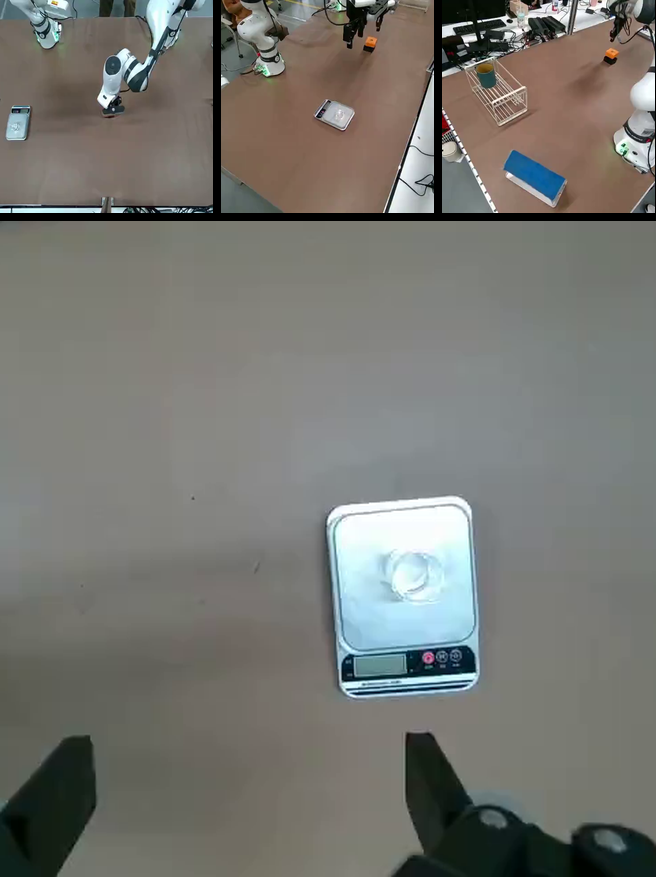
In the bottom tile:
1. How far ahead, along the approach direction, is the measuring cup at pixel <413, 574> from the gripper fingers in centimeters? A rough figure will do. Answer in a sentence.
The forward offset of the measuring cup at pixel <413, 574> from the gripper's fingertips along the approach axis is 37 cm.
2. If I wanted my jaws lined up with the white electronic scale at pixel <352, 579>, how far would I slide sideways in centimeters? A rough figure will do. Answer in a sentence.
The horizontal offset in the image from the tool tip to the white electronic scale at pixel <352, 579> is 8 cm to the right.
3. If the gripper moves 16 cm in the direction it points, is it still short of the white electronic scale at pixel <352, 579>, or not?
Yep.
4. Determine the left-right offset of the measuring cup at pixel <413, 574> from the fingertips. Measure in centimeters. A rough figure will do. Answer in a sentence.
The horizontal offset in the image from the tool tip to the measuring cup at pixel <413, 574> is 14 cm to the right.
